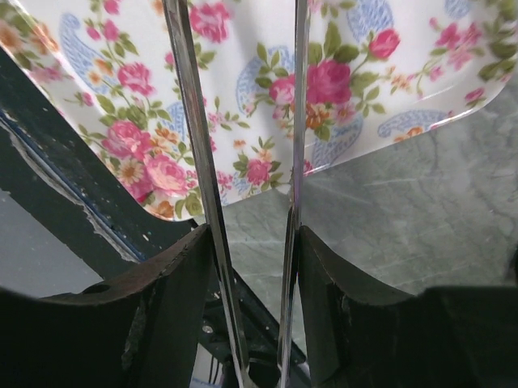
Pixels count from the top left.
Centering the tool tip on the floral tray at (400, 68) calls for a sideways translation of 0.070 m right.
The estimated depth of the floral tray from the camera is 0.152 m.
